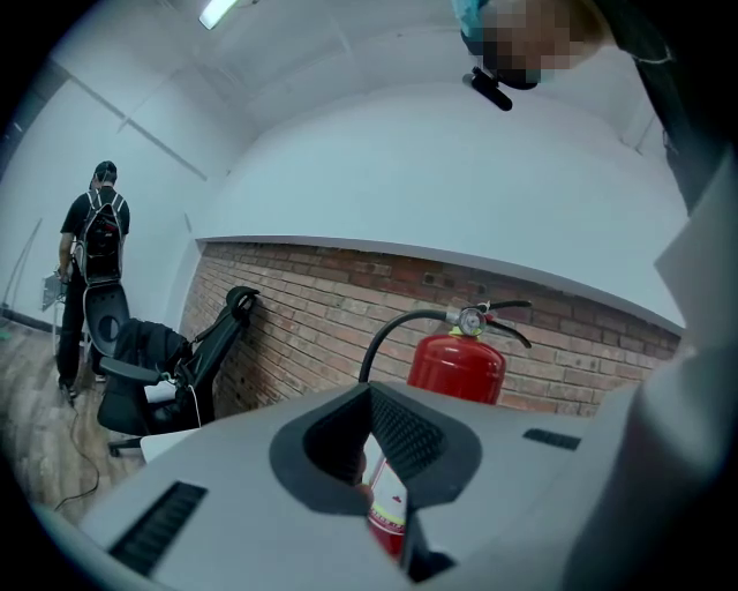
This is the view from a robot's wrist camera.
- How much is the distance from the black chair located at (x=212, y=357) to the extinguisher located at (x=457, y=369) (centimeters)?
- 85.0cm.
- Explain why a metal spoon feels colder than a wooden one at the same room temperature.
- Metal conducts heat away from your hand faster than wood does.
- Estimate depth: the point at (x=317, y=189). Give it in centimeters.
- 78.8cm.
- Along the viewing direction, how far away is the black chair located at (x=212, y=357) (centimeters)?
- 56.0cm.
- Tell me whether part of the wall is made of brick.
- Yes, the lower part is.
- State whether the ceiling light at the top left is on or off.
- It is on.
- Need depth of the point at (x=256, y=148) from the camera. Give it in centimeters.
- 152.8cm.
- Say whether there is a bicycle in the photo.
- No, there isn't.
